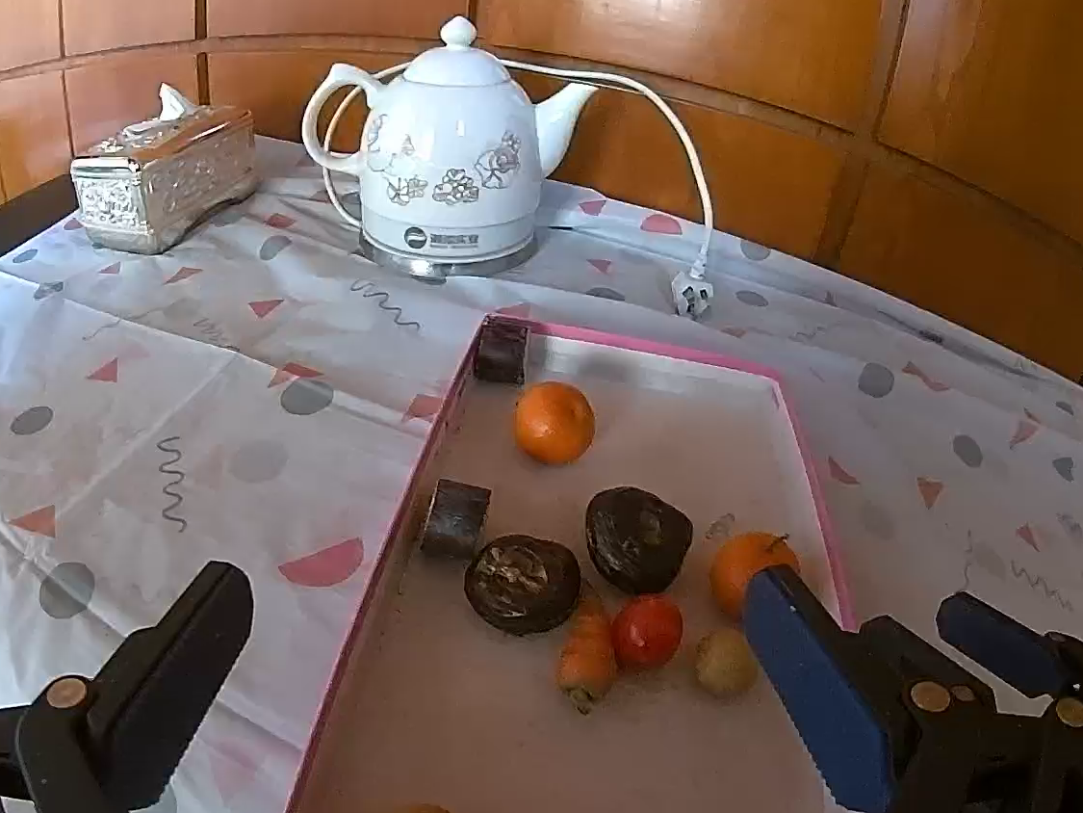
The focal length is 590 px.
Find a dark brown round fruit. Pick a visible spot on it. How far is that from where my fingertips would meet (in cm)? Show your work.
Where the fingertips would meet: pixel (495, 543), depth: about 13.1 cm
Dark brown round fruit: pixel (520, 583), depth: about 21.1 cm
Ahead = object depth - fingertip depth = 21.1 - 13.1 = 8.0 cm
Right of the fingertips: about 0.9 cm
Down from the fingertips: about 3.7 cm
Straight-line distance = sqrt(ahead^2 + right^2 + down^2) = sqrt(8.0^2 + 0.9^2 + 3.7^2) = 8.9 cm
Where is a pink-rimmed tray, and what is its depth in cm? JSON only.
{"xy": [670, 804], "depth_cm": 16.2}
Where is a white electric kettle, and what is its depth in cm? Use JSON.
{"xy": [455, 156], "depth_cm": 39.7}
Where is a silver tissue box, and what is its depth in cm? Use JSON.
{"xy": [162, 173], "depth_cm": 43.7}
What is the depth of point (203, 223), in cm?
50.7
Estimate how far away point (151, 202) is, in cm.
43.8
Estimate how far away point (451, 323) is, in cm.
38.6
